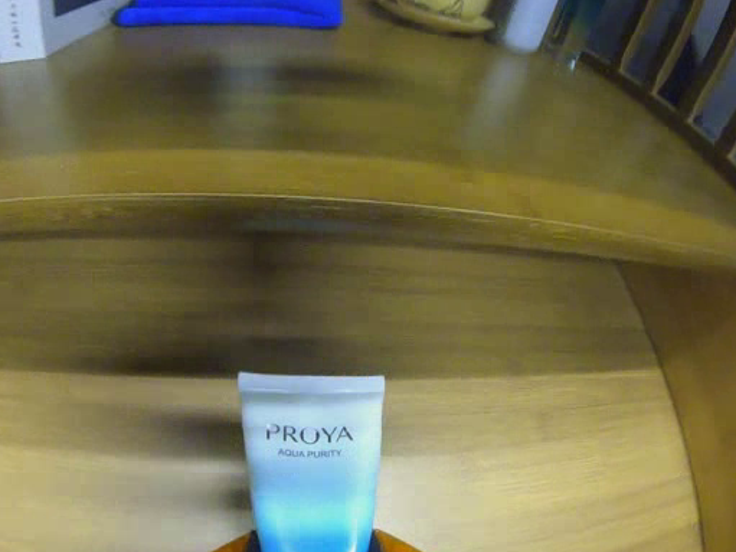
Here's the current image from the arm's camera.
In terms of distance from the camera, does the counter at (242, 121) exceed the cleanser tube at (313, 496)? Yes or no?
Yes.
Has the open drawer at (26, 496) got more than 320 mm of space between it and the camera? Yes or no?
No.
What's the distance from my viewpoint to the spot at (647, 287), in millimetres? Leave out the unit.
285
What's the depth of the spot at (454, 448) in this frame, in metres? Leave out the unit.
0.200
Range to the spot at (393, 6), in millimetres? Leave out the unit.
287
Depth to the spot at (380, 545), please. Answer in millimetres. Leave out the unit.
115
